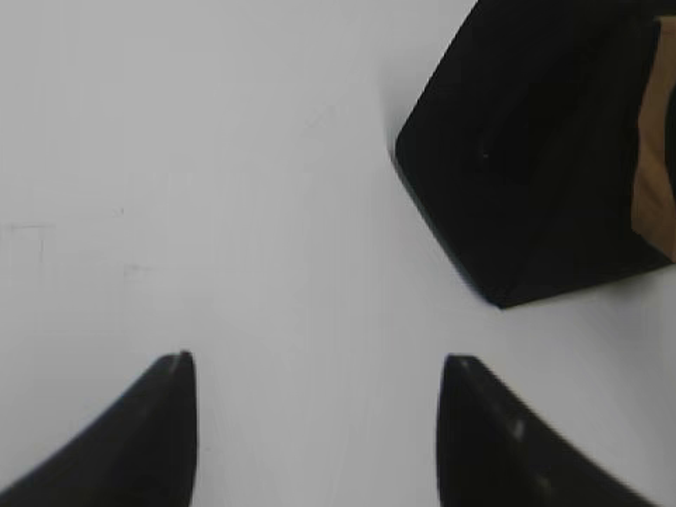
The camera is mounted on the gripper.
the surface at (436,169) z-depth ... 47.9 centimetres
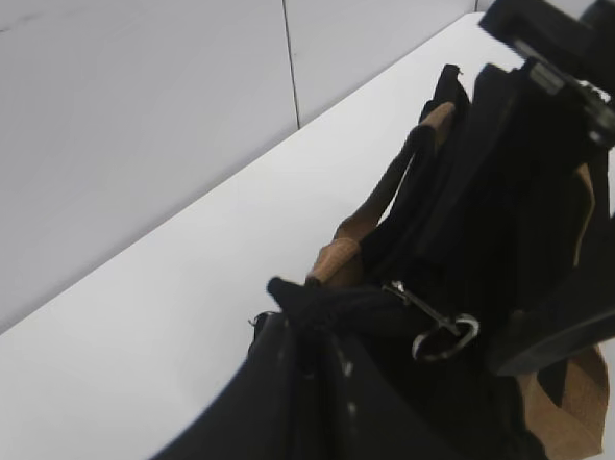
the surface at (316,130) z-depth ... 59.3 centimetres
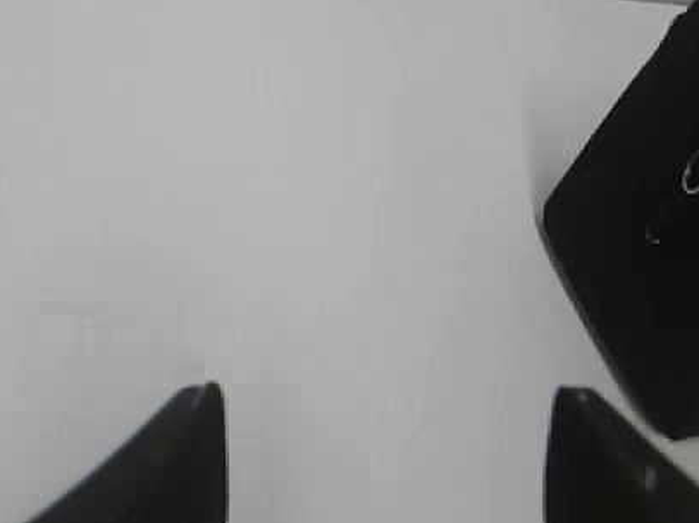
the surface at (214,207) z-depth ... 50.2 centimetres
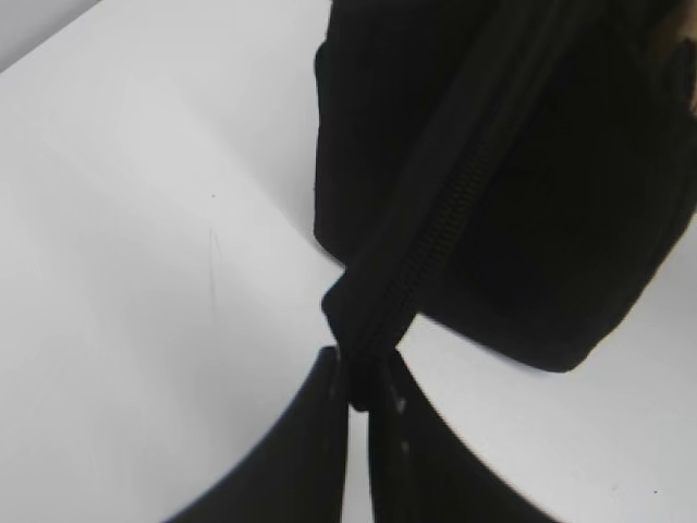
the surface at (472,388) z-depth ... 27.3 centimetres
